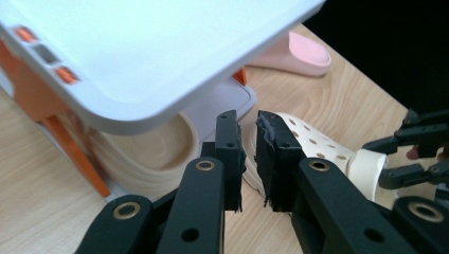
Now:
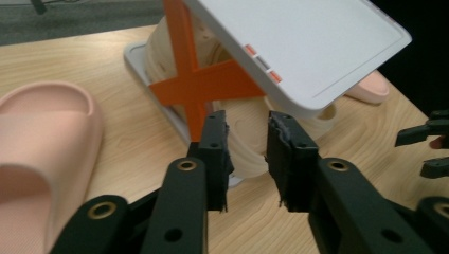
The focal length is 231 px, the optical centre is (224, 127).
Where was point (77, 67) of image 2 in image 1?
out of view
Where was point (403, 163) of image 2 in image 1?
[352, 137]
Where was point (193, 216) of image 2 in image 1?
on the gripper
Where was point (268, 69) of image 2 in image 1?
[56, 63]
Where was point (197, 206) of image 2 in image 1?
on the gripper
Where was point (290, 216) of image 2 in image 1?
hidden
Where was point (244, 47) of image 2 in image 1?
[11, 29]
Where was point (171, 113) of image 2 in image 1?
[48, 129]
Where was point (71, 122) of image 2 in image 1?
out of view
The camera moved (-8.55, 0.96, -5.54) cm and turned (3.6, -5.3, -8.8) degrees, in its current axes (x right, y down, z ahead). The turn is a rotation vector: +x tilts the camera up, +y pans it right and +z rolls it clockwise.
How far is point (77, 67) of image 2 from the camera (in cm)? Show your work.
In image 1: out of view, so can't triangulate
Depth by eye ≈ 30.9 cm
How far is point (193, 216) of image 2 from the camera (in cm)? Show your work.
In image 1: it moves with the camera, so can't triangulate
Depth by eye ≈ 5.3 cm
